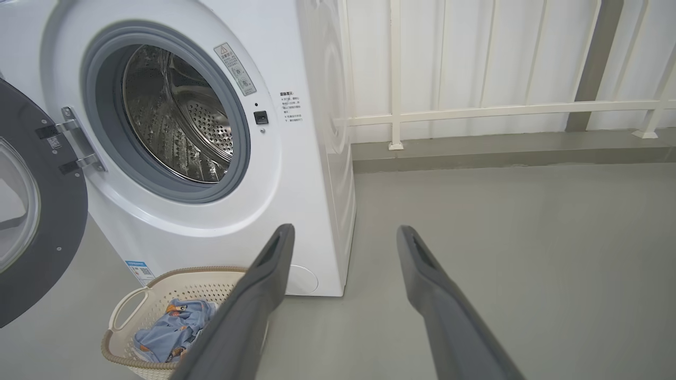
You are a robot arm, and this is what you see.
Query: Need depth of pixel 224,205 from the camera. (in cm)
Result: 54.9
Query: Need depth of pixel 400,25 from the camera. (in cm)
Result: 107.0
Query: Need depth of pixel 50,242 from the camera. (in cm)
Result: 44.7
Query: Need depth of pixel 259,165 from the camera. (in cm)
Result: 48.8
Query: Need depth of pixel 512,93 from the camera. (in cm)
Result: 114.9
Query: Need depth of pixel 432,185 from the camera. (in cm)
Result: 107.3
